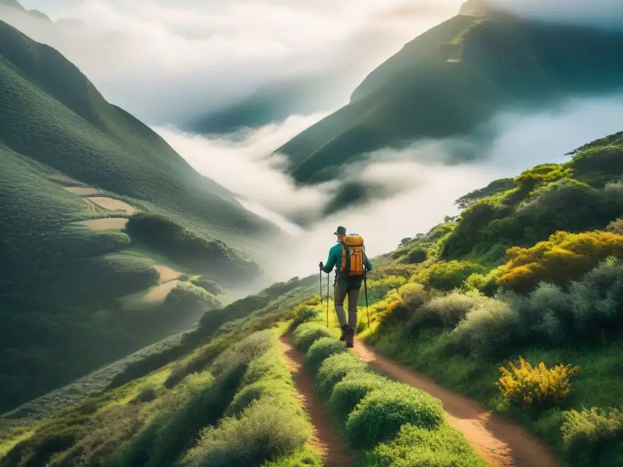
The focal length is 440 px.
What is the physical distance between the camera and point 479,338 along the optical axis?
35.9 feet

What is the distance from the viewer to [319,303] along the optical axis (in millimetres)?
25328

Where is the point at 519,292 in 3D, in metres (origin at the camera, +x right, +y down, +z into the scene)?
(6.02, 1.70, 12.77)

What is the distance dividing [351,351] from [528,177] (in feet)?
60.7

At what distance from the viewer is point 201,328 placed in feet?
233

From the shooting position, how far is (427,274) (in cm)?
1825

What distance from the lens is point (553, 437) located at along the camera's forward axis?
7.21m

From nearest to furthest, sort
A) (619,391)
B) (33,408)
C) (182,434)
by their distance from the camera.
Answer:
(619,391) < (182,434) < (33,408)

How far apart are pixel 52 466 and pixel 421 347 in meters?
24.4

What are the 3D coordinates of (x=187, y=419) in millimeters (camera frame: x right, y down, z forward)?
(-4248, 6367, 15094)

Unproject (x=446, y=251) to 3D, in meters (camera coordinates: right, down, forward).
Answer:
(7.71, 1.03, 25.28)

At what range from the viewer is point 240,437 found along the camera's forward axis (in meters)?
8.82

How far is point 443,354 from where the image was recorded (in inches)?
463

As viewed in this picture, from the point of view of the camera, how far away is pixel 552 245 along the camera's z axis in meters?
14.0

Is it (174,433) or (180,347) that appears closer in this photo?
(174,433)

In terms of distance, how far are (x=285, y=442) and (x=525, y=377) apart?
475cm

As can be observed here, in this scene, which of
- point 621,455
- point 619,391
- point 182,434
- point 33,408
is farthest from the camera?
point 33,408

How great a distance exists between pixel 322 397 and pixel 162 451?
282 inches

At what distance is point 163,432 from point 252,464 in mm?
8416

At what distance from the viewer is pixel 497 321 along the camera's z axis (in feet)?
36.3

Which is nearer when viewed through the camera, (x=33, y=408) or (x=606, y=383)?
(x=606, y=383)

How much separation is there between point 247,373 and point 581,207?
624 inches

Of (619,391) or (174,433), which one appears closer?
(619,391)
